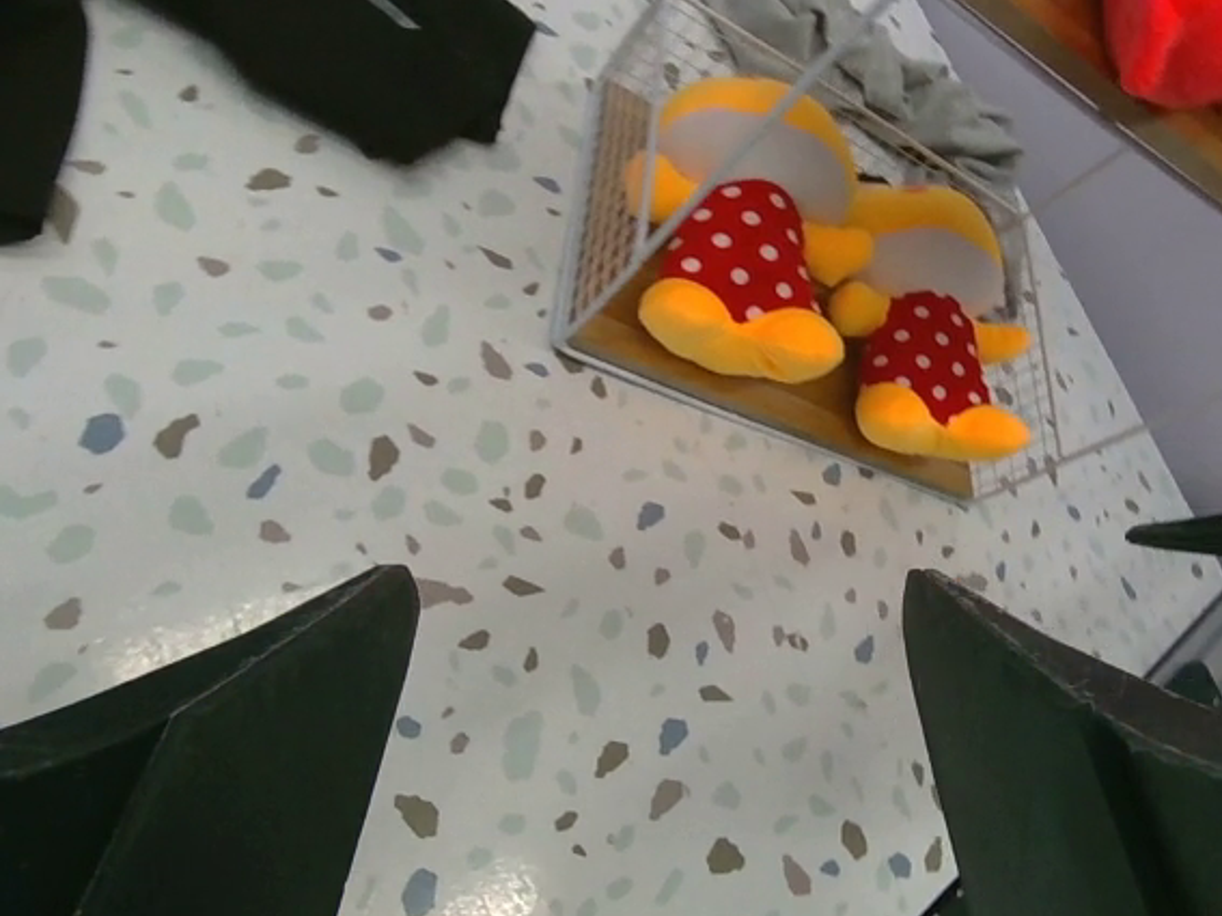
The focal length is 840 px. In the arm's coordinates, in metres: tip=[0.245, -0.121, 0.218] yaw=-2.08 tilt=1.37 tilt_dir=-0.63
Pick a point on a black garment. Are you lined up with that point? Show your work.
Black garment: at (348, 20)
Going straight down, the gripper lands at: (367, 742)
Gap right in the image ≈ -0.075 m
Gap up in the image ≈ 0.313 m
Image right, in the arm's axes = (cos(yaw), sin(yaw)) = (cos(-2.08), sin(-2.08)) = (-0.487, -0.873)
Image up, in the arm's axes = (-sin(yaw), cos(yaw)) = (0.873, -0.487)
Move = gap right · image right + gap up · image up = -0.075 · (-0.487, -0.873) + 0.313 · (0.873, -0.487) = (0.310, -0.087) m
Goal = tip + move = (0.245, -0.121) + (0.310, -0.087) = (0.555, -0.208) m
Distance to move = √(0.310² + (-0.087)²) = 0.322 m
Lined up (within 0.02 m)? 0.322 ≥ 0.02, so no
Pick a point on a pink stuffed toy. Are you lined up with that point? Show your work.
Pink stuffed toy: at (1210, 3)
Going straight down, the gripper lands at: (367, 742)
Gap right in the image ≈ 0.118 m
Gap up in the image ≈ 0.160 m
Image right, in the arm's axes = (cos(yaw), sin(yaw)) = (cos(-2.08), sin(-2.08)) = (-0.487, -0.873)
Image up, in the arm's axes = (-sin(yaw), cos(yaw)) = (0.873, -0.487)
Move = gap right · image right + gap up · image up = 0.118 · (-0.487, -0.873) + 0.160 · (0.873, -0.487) = (0.082, -0.181) m
Goal = tip + move = (0.245, -0.121) + (0.082, -0.181) = (0.327, -0.302) m
Distance to move = √(0.082² + (-0.181)²) = 0.199 m
Lined up (within 0.02 m)? 0.199 ≥ 0.02, so no
